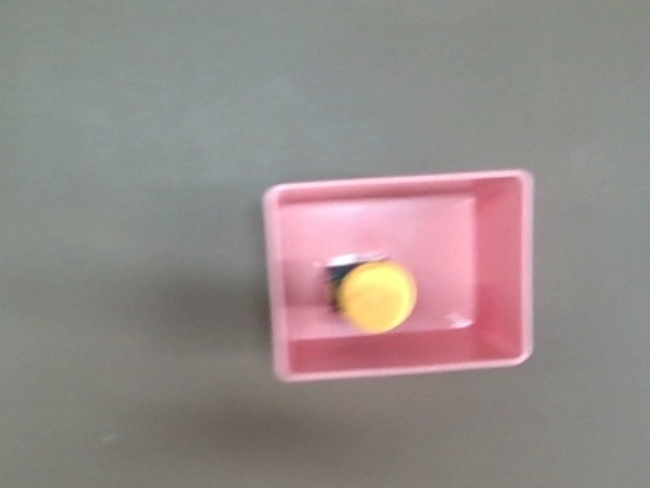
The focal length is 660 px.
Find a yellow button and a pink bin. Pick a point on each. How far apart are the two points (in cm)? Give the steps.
Yellow button: pixel (377, 291), depth ≈ 34.9 cm
Pink bin: pixel (456, 228), depth ≈ 42.6 cm
Difference in the image plane ≈ 7.8 cm
Depth difference = 42.6 - 34.9 = 7.7 cm
Straight-line distance = √(difference in the image plane² + depth difference²) = √(7.8² + 7.7²) = 11.0 cm
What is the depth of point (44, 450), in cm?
44.1
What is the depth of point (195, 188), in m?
0.417
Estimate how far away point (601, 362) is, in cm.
44.6
